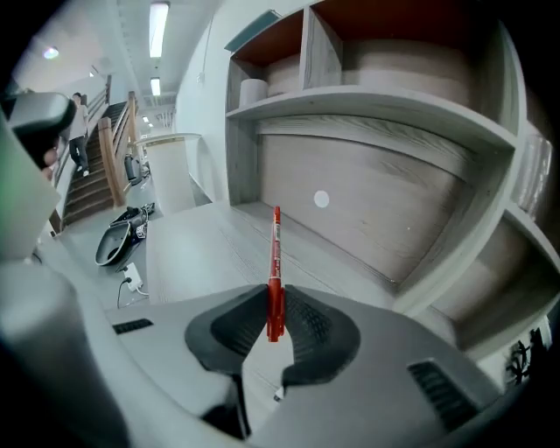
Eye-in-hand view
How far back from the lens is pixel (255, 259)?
Approx. 12 in
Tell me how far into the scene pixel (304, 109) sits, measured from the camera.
Approx. 9 in
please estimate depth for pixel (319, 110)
Approx. 9 in
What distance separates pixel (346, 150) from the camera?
Approx. 10 in
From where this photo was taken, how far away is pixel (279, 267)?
Approx. 5 in
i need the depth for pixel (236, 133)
Approx. 16 in
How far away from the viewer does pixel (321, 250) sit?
Approx. 14 in
